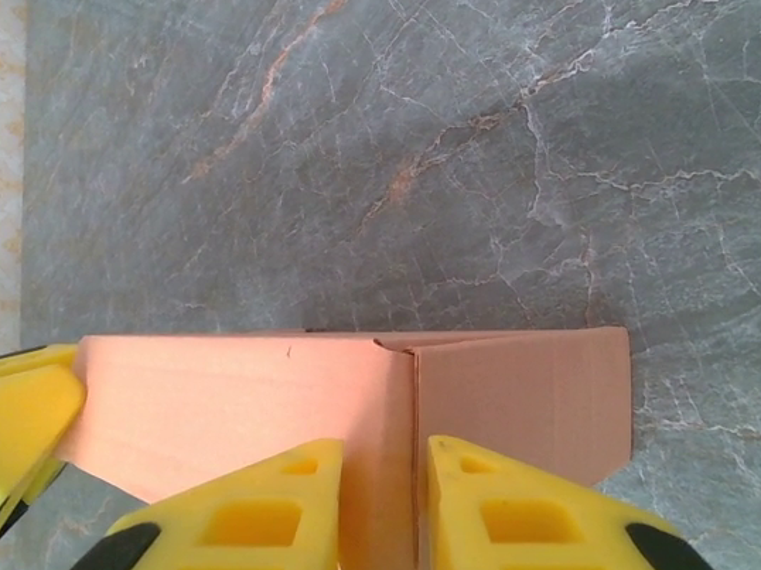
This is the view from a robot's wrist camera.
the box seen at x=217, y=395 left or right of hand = Left
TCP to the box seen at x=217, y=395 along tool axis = 1.2 in
